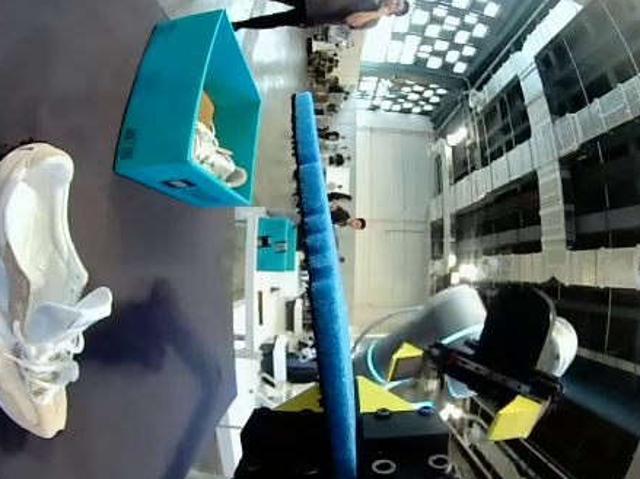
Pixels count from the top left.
Tell me which of the spot at 131,171 and the spot at 162,418 is more distant from the lens.
Answer: The spot at 162,418
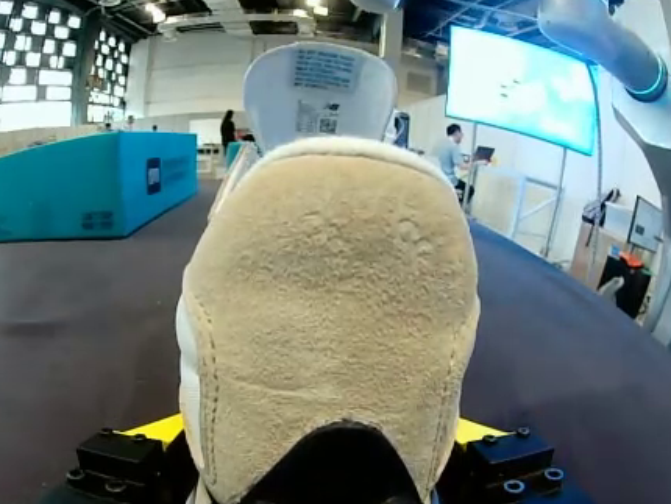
Tell me which of the spot at 568,250 and the spot at 220,315 is more distant from the lens.
Answer: The spot at 568,250
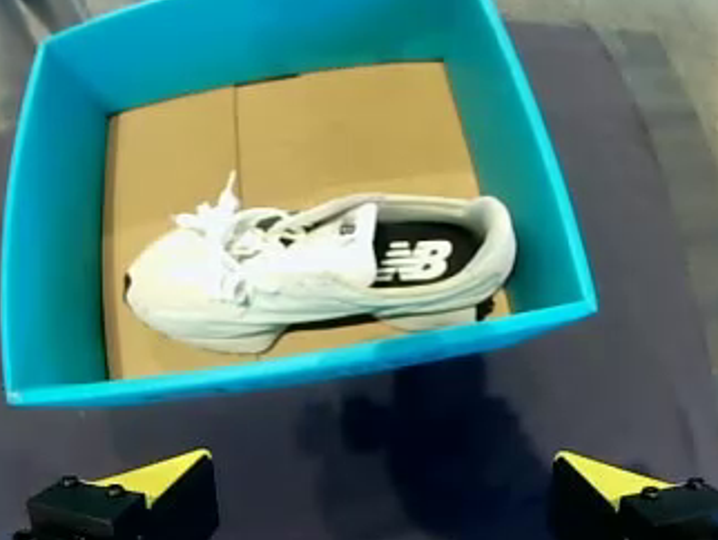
Tell me which of the spot at 703,253 and the spot at 70,7 is more distant from the lens.
Answer: The spot at 70,7
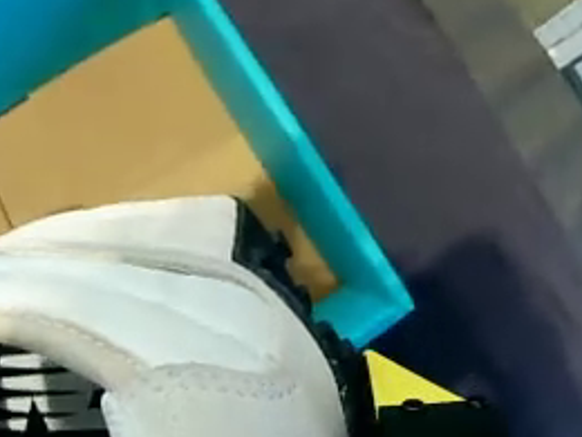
Tell me which of the spot at 336,30 and the spot at 74,303 is more distant from the lens.
Answer: The spot at 336,30
